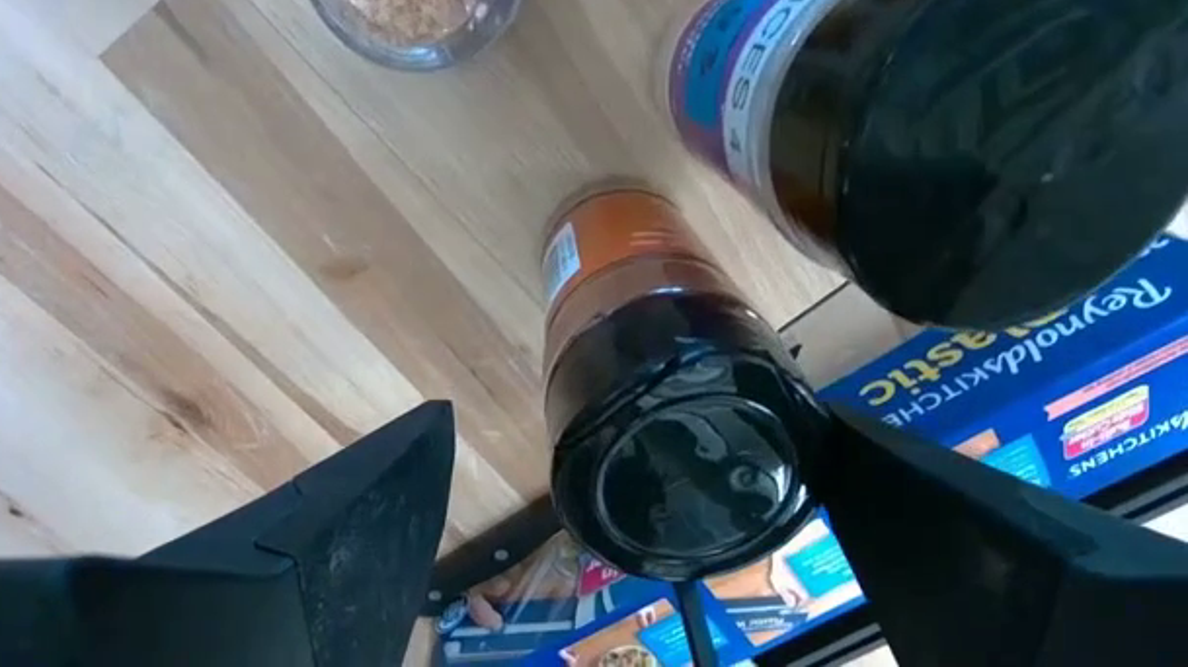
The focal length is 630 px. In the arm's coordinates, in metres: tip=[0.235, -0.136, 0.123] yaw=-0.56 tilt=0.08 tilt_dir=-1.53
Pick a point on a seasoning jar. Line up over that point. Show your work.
Seasoning jar: at (414, 14)
Going straight down, the gripper lands at: (637, 425)
Gap right in the picture ≈ -0.037 m
Gap up in the picture ≈ 0.065 m
Picture right, in the arm's axes = (cos(yaw), sin(yaw)) = (cos(-0.56), sin(-0.56)) = (0.847, -0.531)
Picture up, in the arm's axes = (-sin(yaw), cos(yaw)) = (0.531, 0.847)
Move = gap right · picture right + gap up · picture up = -0.037 · (0.847, -0.531) + 0.065 · (0.531, 0.847) = (0.003, 0.075) m
New position = tip + move = (0.235, -0.136) + (0.003, 0.075) = (0.238, -0.061) m
Length of the move = √(0.003² + 0.075²) = 0.075 m
Already lined up (within 0.02 m)? 0.075 ≥ 0.02, so no
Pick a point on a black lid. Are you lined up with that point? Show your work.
Black lid: at (1013, 182)
Going straight down, the gripper lands at: (637, 425)
Gap right in the picture ≈ 0.038 m
Gap up in the picture ≈ 0.046 m
Picture right, in the arm's axes = (cos(yaw), sin(yaw)) = (cos(-0.56), sin(-0.56)) = (0.847, -0.531)
Picture up, in the arm's axes = (-sin(yaw), cos(yaw)) = (0.531, 0.847)
Move = gap right · picture right + gap up · picture up = 0.038 · (0.847, -0.531) + 0.046 · (0.531, 0.847) = (0.057, 0.019) m
New position = tip + move = (0.235, -0.136) + (0.057, 0.019) = (0.292, -0.117) m
Length of the move = √(0.057² + 0.019²) = 0.060 m
Lined up (within 0.02 m)? 0.060 ≥ 0.02, so no
